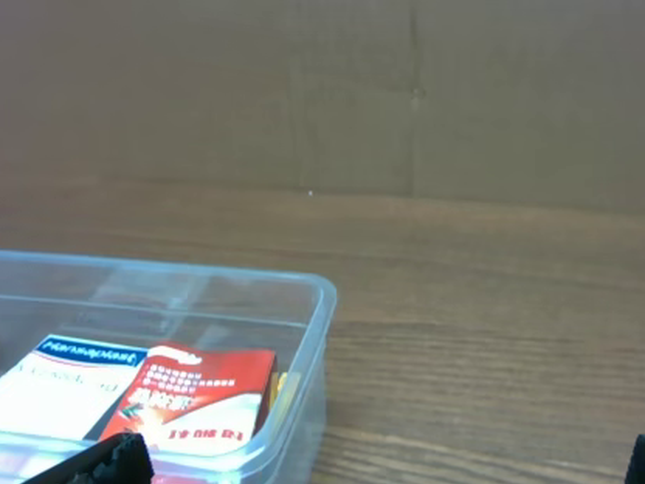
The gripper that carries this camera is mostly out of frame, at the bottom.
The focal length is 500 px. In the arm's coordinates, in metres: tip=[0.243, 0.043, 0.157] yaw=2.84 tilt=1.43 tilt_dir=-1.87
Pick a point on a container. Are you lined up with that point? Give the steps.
Container: pixel (16, 295)
Spot straight below the gripper: below the picture
Offset right in the picture: about -0.240 m
Offset up in the picture: about 0.206 m
Picture right, in the arm's axes = (cos(yaw), sin(yaw)) = (cos(2.84), sin(2.84)) = (-0.955, 0.297)
Picture up, in the arm's axes = (-sin(yaw), cos(yaw)) = (-0.297, -0.955)
Move = offset right * picture right + offset up * picture up = -0.240 * (-0.955, 0.297) + 0.206 * (-0.297, -0.955) = (0.168, -0.268) m
New position = tip + move = (0.243, 0.043) + (0.168, -0.268) = (0.411, -0.225) m
Length of the move = sqrt(0.168^2 + (-0.268)^2) = 0.316 m
Lined up (within 0.02 m)? 0.316 >= 0.02, so no
